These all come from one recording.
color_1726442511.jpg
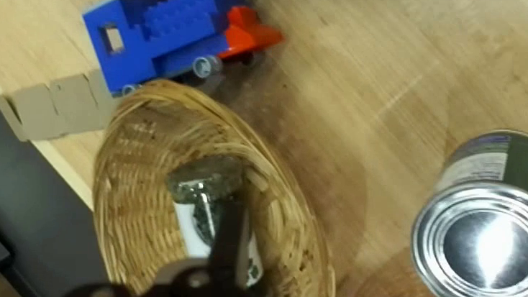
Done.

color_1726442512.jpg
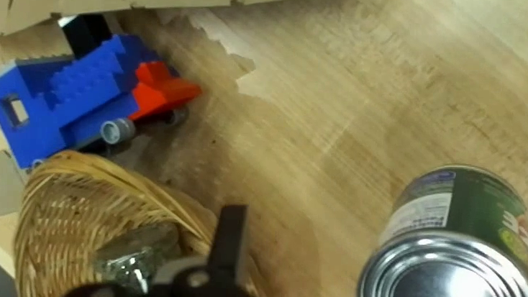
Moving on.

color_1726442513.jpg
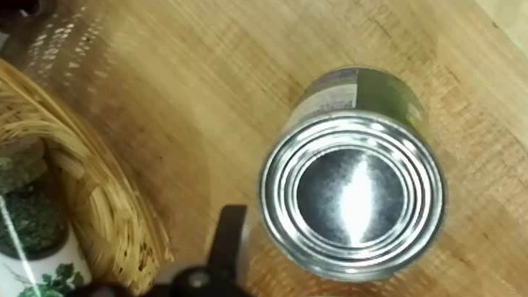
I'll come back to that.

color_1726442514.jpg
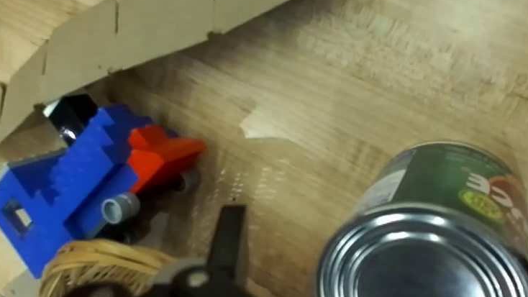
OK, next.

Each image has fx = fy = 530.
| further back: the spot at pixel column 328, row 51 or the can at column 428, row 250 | the spot at pixel column 328, row 51 |
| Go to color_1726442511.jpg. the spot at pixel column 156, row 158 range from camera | 361 mm |
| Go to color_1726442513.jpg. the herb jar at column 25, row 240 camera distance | 255 mm |
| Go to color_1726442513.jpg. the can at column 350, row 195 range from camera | 179 mm |
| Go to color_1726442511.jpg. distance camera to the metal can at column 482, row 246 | 216 mm |
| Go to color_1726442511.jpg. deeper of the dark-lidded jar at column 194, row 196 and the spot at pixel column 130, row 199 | the spot at pixel column 130, row 199 |
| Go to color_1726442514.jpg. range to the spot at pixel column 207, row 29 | 220 mm |
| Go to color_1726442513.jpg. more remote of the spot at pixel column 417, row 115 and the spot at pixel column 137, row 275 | the spot at pixel column 137, row 275 |
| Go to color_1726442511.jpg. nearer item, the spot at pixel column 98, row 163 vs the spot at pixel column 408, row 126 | the spot at pixel column 408, row 126 |
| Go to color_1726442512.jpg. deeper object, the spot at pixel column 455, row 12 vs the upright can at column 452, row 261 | the spot at pixel column 455, row 12 |
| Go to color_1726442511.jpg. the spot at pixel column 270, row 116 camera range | 339 mm |
